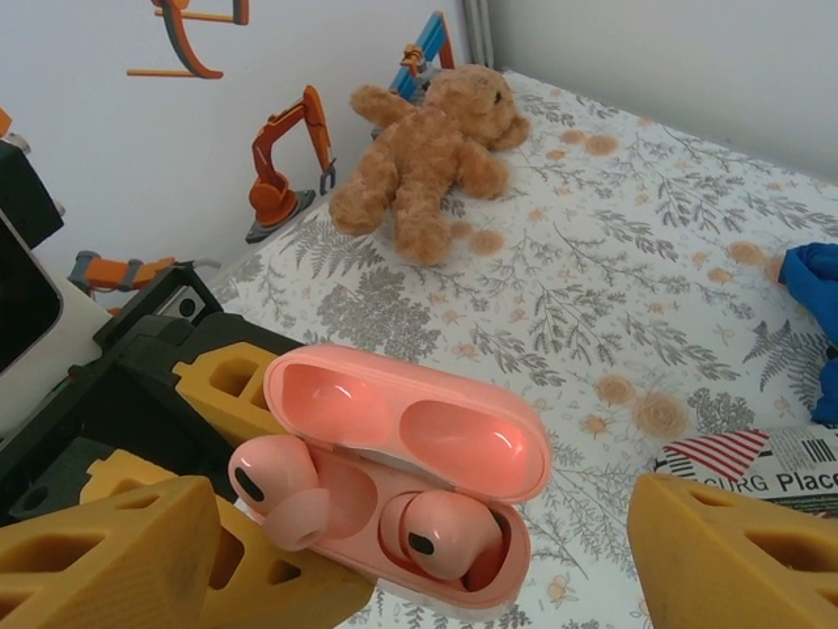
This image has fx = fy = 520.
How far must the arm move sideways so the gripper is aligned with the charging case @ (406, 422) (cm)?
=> 0.3 centimetres left
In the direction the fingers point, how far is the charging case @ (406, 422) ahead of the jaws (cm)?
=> roughly 1.3 centimetres
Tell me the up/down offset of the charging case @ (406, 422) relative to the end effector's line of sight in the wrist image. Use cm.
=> 0.8 centimetres up
